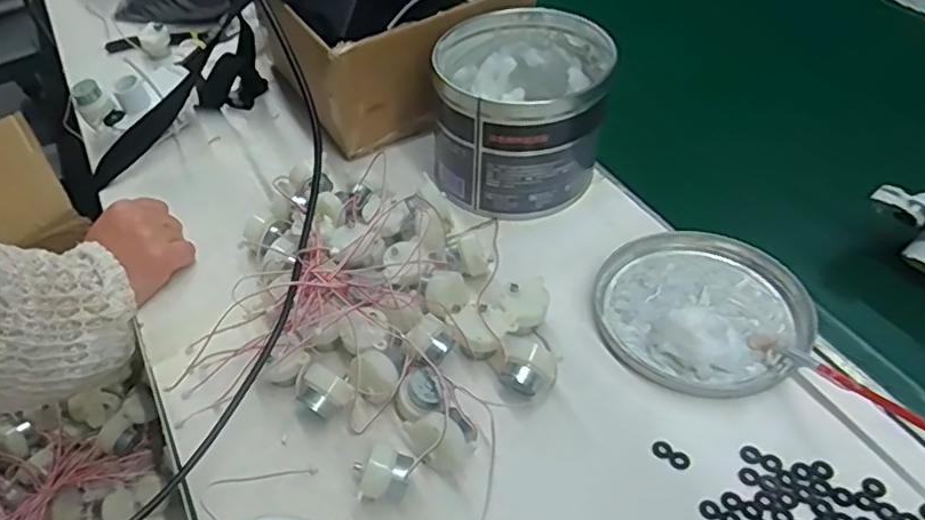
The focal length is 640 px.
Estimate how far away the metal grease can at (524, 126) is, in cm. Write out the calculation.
Opposite edges: (523, 7), (523, 220)
True size ≈ 16.6 cm
Size in the image = 220 − 7 = 213 px
Depth = focal length × true size ÷ size in the image = 640 × 16.6 ÷ 213 = 49.9 cm
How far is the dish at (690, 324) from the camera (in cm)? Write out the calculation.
Opposite edges: (592, 313), (816, 313)
True size ≈ 14.9 cm
Size in the image = 816 − 592 = 224 px
Depth = focal length × true size ÷ size in the image = 640 × 14.9 ÷ 224 = 42.6 cm
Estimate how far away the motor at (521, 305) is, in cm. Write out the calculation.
Opposite edges: (524, 281), (524, 333)
True size ≈ 3.5 cm
Size in the image = 333 − 281 = 52 px
Depth = focal length × true size ÷ size in the image = 640 × 3.5 ÷ 52 = 43.1 cm
